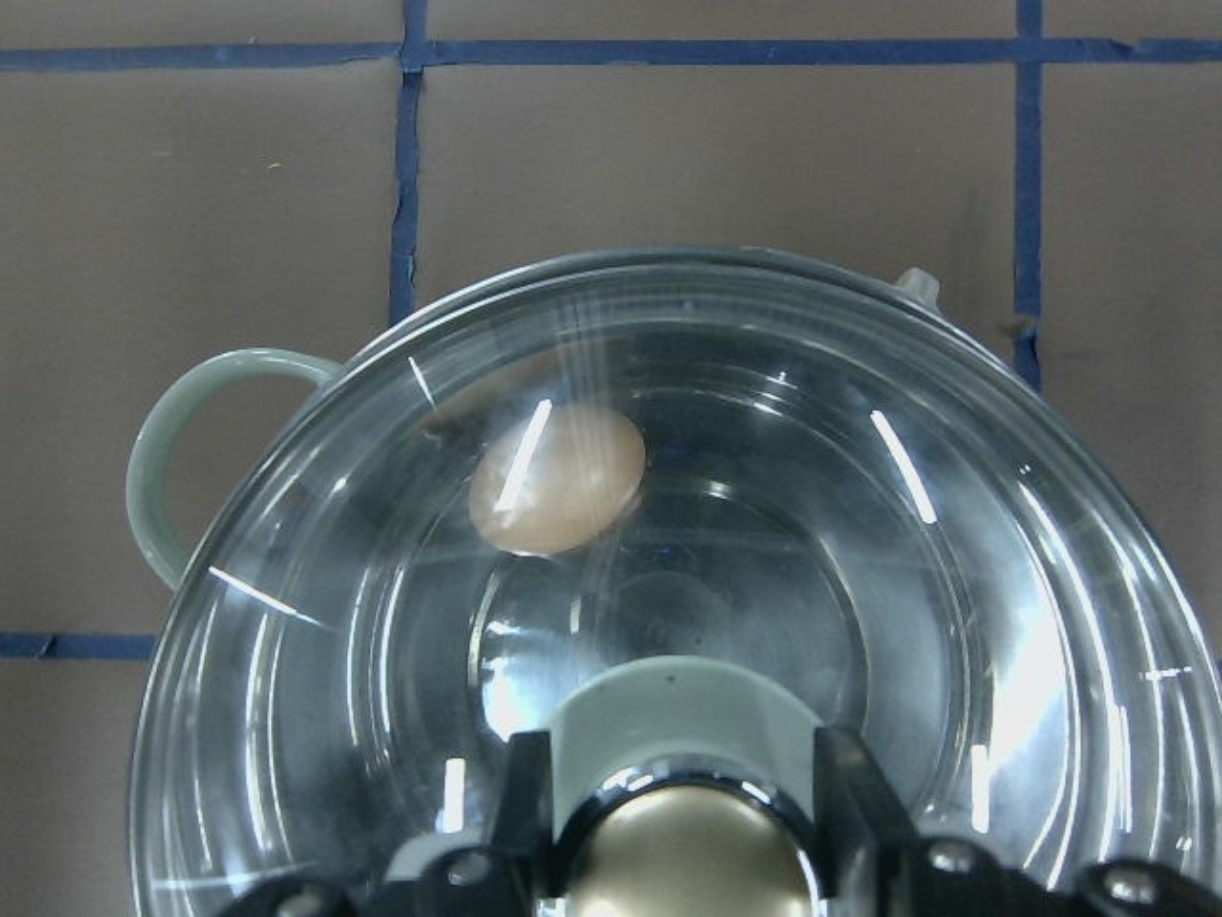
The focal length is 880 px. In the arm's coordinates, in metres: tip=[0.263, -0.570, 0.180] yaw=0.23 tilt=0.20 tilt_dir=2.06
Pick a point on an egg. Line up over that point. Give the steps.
Egg: pixel (558, 478)
Where the gripper would land: (682, 784)
Gap right in the image: about -0.033 m
Gap up in the image: about 0.063 m
Image right, in the arm's axes = (cos(yaw), sin(yaw)) = (cos(0.23), sin(0.23)) = (0.974, 0.228)
Image up, in the arm's axes = (-sin(yaw), cos(yaw)) = (-0.228, 0.974)
Move = gap right * image right + gap up * image up = -0.033 * (0.974, 0.228) + 0.063 * (-0.228, 0.974) = (-0.047, 0.054) m
New position = tip + move = (0.263, -0.570) + (-0.047, 0.054) = (0.216, -0.516) m
Distance to move = sqrt((-0.047)^2 + 0.054^2) = 0.072 m
Already lined up (within 0.02 m)? 0.072 >= 0.02, so no
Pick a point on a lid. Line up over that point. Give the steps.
Lid: pixel (745, 459)
Where the gripper would land: (682, 784)
Gap right in the image: about 0.023 m
Gap up in the image: about 0.069 m
Image right, in the arm's axes = (cos(yaw), sin(yaw)) = (cos(0.23), sin(0.23)) = (0.974, 0.228)
Image up, in the arm's axes = (-sin(yaw), cos(yaw)) = (-0.228, 0.974)
Move = gap right * image right + gap up * image up = 0.023 * (0.974, 0.228) + 0.069 * (-0.228, 0.974) = (0.007, 0.072) m
New position = tip + move = (0.263, -0.570) + (0.007, 0.072) = (0.270, -0.498) m
Distance to move = sqrt(0.007^2 + 0.072^2) = 0.072 m
Already lined up (within 0.02 m)? 0.072 >= 0.02, so no
